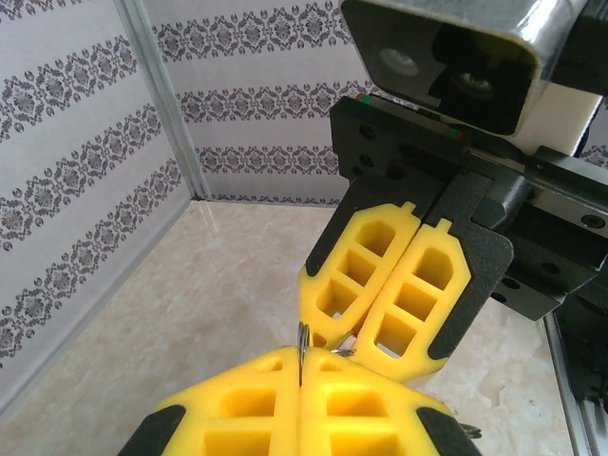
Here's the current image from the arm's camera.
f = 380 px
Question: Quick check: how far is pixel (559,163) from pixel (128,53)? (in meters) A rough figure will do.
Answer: ~0.82 meters

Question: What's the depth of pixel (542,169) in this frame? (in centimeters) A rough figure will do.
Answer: ~12 centimeters

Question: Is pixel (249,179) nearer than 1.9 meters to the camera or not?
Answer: yes

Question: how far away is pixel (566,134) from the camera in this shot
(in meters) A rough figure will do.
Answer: ~0.11 meters

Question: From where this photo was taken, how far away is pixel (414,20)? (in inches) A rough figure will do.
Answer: ~3 inches

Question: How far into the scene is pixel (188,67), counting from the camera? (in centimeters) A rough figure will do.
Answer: ~77 centimeters

